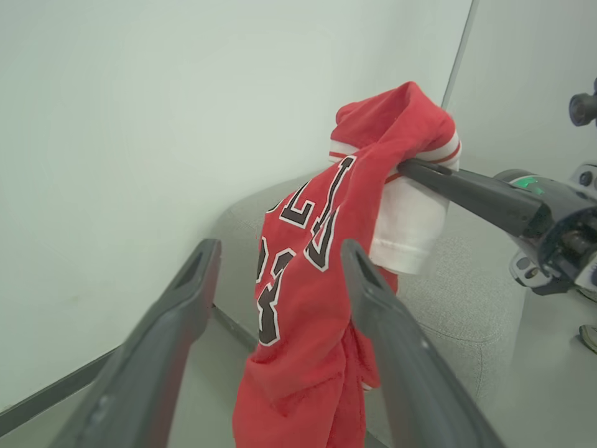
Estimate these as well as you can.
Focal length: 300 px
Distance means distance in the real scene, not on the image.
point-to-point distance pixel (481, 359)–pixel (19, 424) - 77.1 cm
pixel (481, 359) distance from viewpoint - 39.6 cm
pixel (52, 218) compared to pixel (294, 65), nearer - Pixel (52, 218)
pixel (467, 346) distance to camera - 40.1 cm
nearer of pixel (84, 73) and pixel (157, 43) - Pixel (84, 73)
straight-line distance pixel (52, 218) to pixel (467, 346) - 61.8 cm
